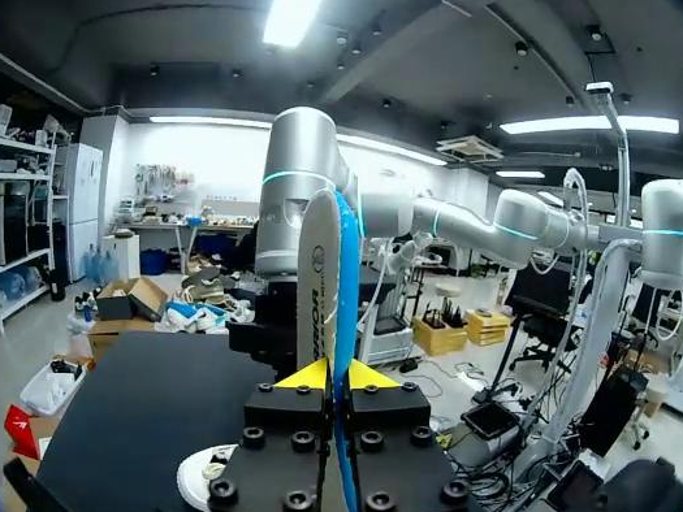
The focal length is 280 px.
(1) I need to know if point x=444, y=354 is closer than 3 ft to the camera.
(A) Yes (B) No
Solution: (B) No
(2) Would you say point x=340, y=83 is behind point x=478, y=61, depth-wise, from the camera's view?
(A) Yes (B) No
Solution: (A) Yes
(3) Estimate the distance between the camera and point x=411, y=315.
(A) 4.2 ft (B) 8.9 ft
Solution: (B) 8.9 ft
(4) distance point x=340, y=83 and point x=411, y=315
(A) 10.6 ft (B) 5.2 ft (C) 2.5 ft
Solution: (A) 10.6 ft
(5) From the camera, how far is point x=428, y=103?
(A) 14.0 ft (B) 25.6 ft (C) 4.2 ft (D) 7.7 ft
Solution: (A) 14.0 ft
